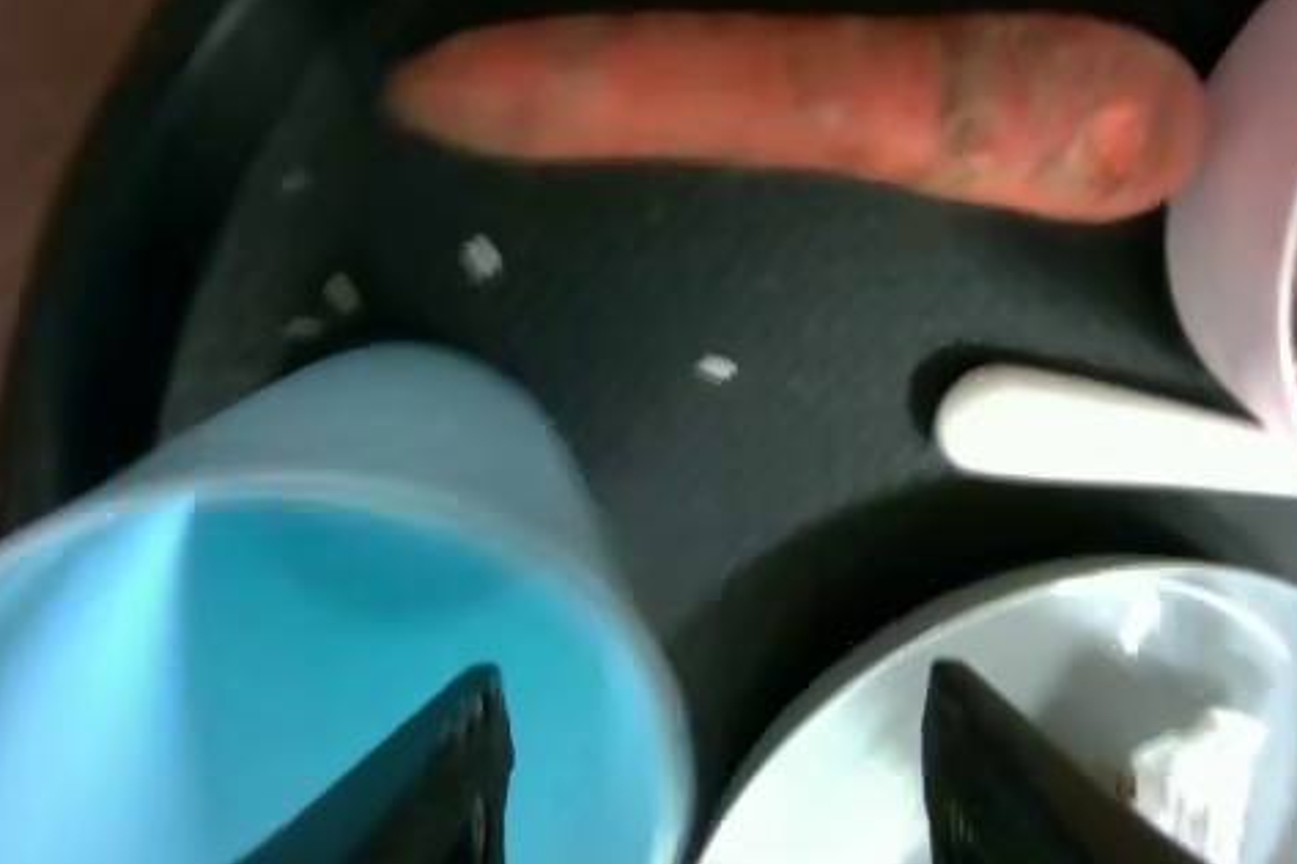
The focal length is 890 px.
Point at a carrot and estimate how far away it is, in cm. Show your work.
Location: (804, 97)
Edge pixels: (396, 112), (1207, 118)
Size in pixels = √((1207 - 396)² + (118 - 112)²) = 811 px
True size ≈ 12.8 cm
Distance from the camera = focal length · true size / size in pixels = 890 · 12.8 / 811 = 14.0 cm
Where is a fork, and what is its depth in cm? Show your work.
Location: (1106, 434)
Edge pixels: (1135, 486), (1145, 393)
Size in pixels = √((1145 - 1135)² + (486 - 393)²) = 94 px
True size ≈ 2.0 cm
Distance from the camera = focal length · true size / size in pixels = 890 · 2.0 / 94 = 18.9 cm
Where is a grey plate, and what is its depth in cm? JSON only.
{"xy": [1079, 722], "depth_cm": 21.2}
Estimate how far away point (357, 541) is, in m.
0.159
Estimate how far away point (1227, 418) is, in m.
0.191
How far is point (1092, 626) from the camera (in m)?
0.201
